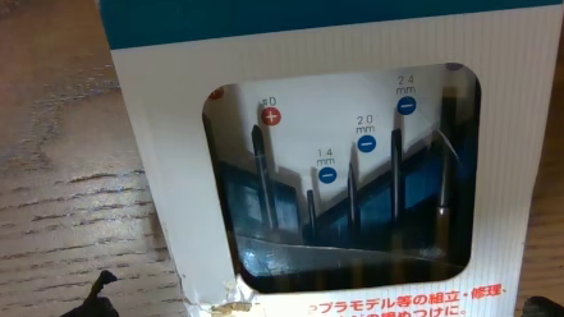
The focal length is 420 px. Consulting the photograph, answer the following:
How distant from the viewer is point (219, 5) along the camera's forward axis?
69mm

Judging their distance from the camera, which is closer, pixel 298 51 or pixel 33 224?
pixel 298 51

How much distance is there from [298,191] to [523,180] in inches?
1.84

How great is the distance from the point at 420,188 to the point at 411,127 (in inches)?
0.55

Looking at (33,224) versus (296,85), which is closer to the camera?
(296,85)

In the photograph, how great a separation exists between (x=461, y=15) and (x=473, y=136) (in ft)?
0.071

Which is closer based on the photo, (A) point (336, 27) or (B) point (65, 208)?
(A) point (336, 27)

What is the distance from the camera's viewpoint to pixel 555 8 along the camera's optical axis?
6.6cm

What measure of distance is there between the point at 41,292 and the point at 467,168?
115 mm

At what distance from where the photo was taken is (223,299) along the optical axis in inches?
3.52

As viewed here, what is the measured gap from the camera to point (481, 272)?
0.084 metres

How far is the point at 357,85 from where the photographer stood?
0.288ft

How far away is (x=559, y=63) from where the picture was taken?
0.090 meters

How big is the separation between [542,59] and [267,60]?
0.047 m

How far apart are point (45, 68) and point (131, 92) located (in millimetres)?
34

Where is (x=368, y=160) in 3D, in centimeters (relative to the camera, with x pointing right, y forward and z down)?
(2.0, 9.3, 0.0)

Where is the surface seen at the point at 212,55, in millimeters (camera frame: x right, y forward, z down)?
(-11, 71, -17)

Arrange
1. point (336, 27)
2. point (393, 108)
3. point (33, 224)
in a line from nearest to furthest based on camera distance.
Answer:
point (336, 27) < point (393, 108) < point (33, 224)

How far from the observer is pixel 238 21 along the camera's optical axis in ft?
0.227

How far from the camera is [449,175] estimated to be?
0.288 feet

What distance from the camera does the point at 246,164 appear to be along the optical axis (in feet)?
0.302

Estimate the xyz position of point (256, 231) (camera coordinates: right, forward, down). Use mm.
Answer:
(-5, 89, 16)

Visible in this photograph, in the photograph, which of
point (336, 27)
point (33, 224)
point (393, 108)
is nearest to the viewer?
point (336, 27)
